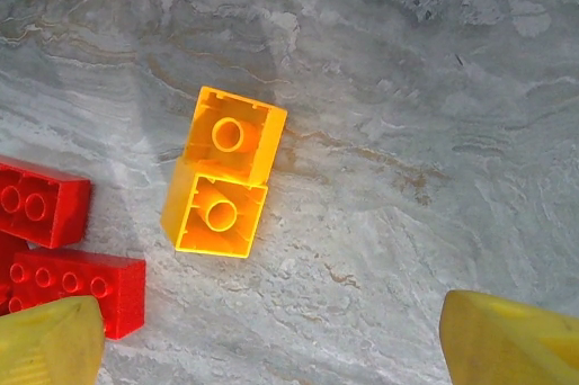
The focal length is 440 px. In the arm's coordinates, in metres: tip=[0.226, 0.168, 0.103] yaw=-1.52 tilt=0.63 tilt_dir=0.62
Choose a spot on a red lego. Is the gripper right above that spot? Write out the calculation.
Red lego: pixel (38, 204)
Spot straight below the gripper: (352, 252)
Offset right in the image ≈ -0.144 m
Offset up in the image ≈ 0.021 m
Image right, in the arm's axes = (cos(yaw), sin(yaw)) = (cos(-1.52), sin(-1.52)) = (0.051, -0.999)
Image up, in the arm's axes = (-sin(yaw), cos(yaw)) = (0.999, 0.051)
Move = offset right × image right + offset up × image up = -0.144 × (0.051, -0.999) + 0.021 × (0.999, 0.051) = (0.014, 0.145) m
Goal = tip + move = (0.226, 0.168) + (0.014, 0.145) = (0.240, 0.313) m
Distance to move = √(0.014² + 0.145²) = 0.146 m
Lined up (within 0.02 m)? 0.146 ≥ 0.02, so no
